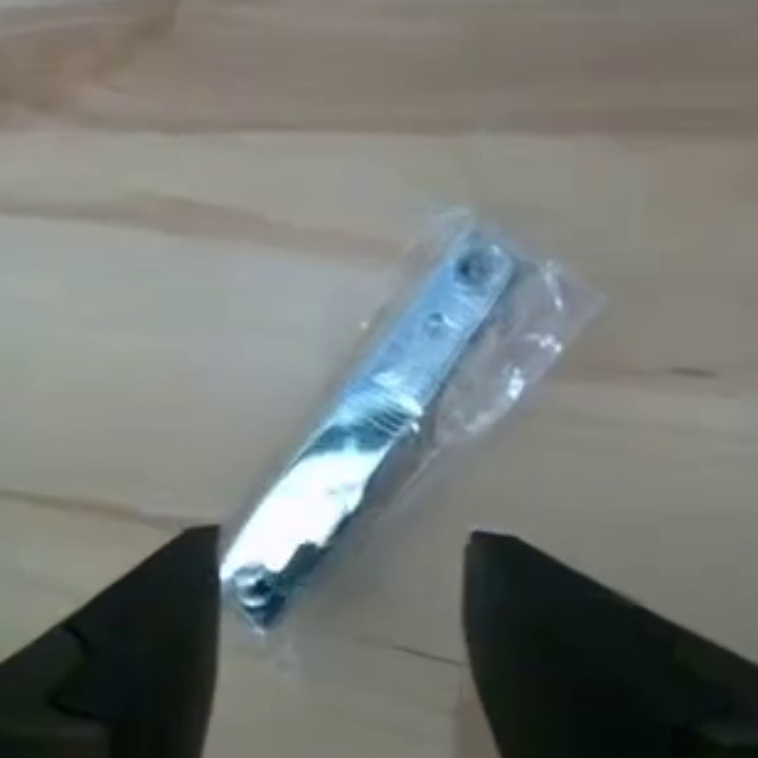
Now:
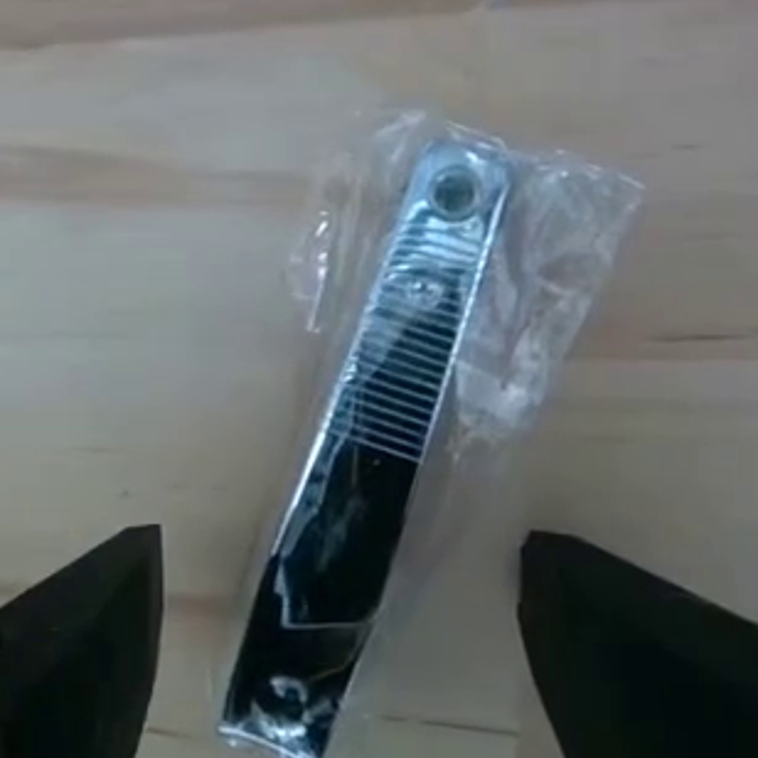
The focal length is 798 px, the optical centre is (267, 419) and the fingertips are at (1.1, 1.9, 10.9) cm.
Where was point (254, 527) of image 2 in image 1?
[260, 475]
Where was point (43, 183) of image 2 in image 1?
[173, 224]
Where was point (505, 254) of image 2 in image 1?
[499, 318]
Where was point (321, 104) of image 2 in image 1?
[382, 192]
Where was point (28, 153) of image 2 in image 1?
[167, 203]
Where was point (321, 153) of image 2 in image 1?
[372, 222]
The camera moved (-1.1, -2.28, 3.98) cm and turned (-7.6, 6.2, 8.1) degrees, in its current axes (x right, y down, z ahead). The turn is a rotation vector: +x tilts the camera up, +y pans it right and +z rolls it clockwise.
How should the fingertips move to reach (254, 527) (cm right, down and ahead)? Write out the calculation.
In image 1: (260, 475)
Lens distortion: small
Without the rotation = (260, 475) rotated by (7.6, -6.2, -8.1) degrees = (174, 376)
Parallax in y = 376 − 527 = -151 px
Pixels from centre = 376 − 419 = -43 px
Depth = (focal length × move down − pixels from centre × move ahead) ÷ parallax = (798 × (-2.28) − (-43) × 3.98) ÷ (-151) = (-1819.44 − (-171.14)) ÷ (-151) = -1648.3 ÷ (-151) = 10.9 cm
Right of the camera = (x − centre x) × depth ÷ focal length = (254 − 267) × 10.9 ÷ 798 = -0.2 cm
Down from the camera = (y − centre y) × depth ÷ focal length = (527 − 419) × 10.9 ÷ 798 = 1.5 cm
Offset = (right, down, depth) − fingertips = (-0.2, 1.5, 10.9) − (1.1, 1.9, 10.9) = (-1.3, -0.4, 0.0) cm
Between the fingers? yes
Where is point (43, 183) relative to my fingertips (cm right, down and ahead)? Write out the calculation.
In image 1: (173, 224)
Lens distortion: small
Without the rotation = (173, 224) rotated by (7.6, -6.2, -8.1) degrees = (42, 125)
Parallax in y = 125 − 183 = -58 px
Pixels from centre = 125 − 419 = -294 px
Depth = (focal length × move down − pixels from centre × move ahead) ÷ parallax = (798 × (-2.28) − (-294) × 3.98) ÷ (-58) = (-1819.44 − (-1170.12)) ÷ (-58) = -649.32 ÷ (-58) = 11.2 cm
Right of the camera = (x − centre x) × depth ÷ focal length = (43 − 267) × 11.2 ÷ 798 = -3.1 cm
Down from the camera = (y − centre y) × depth ÷ focal length = (183 − 419) × 11.2 ÷ 798 = -3.3 cm
Offset = (right, down, depth) − fingertips = (-3.1, -3.3, 11.2) − (1.1, 1.9, 10.9) = (-4.2, -5.2, 0.3) cm
Between the fingers? no
